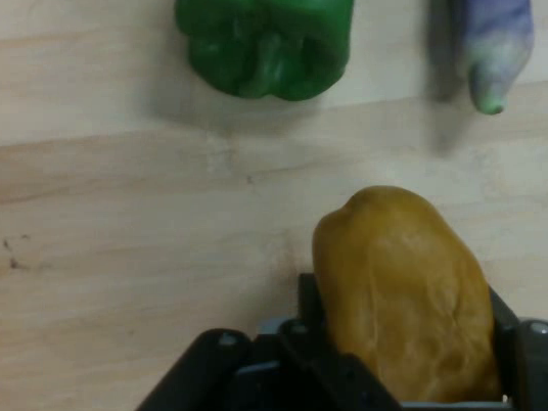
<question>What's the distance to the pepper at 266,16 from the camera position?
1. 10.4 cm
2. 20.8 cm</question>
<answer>2. 20.8 cm</answer>
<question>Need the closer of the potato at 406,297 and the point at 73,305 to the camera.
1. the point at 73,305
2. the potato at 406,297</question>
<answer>2. the potato at 406,297</answer>
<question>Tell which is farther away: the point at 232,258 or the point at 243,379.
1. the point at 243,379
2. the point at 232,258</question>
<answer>2. the point at 232,258</answer>
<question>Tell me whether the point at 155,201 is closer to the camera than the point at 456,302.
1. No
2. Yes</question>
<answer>1. No</answer>
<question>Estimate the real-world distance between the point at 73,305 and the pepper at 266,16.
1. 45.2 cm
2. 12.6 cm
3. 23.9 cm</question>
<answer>2. 12.6 cm</answer>
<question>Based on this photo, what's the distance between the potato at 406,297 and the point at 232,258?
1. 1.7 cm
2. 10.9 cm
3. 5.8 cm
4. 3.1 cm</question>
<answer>2. 10.9 cm</answer>
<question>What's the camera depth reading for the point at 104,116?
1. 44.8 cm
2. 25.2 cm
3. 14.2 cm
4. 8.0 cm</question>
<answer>2. 25.2 cm</answer>
